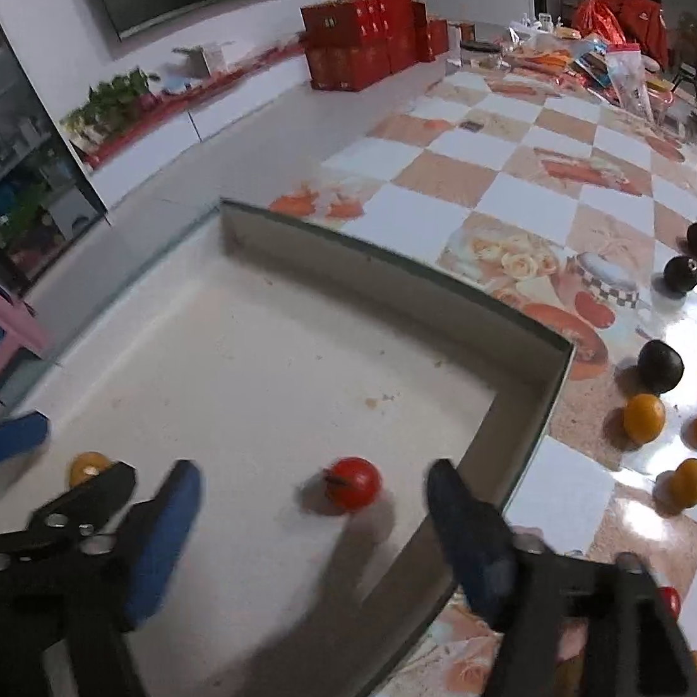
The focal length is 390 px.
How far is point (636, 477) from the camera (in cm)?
12.0
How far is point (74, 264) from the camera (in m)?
1.30
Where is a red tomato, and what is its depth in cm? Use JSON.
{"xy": [351, 478], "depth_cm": 12.8}
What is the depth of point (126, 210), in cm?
143.8
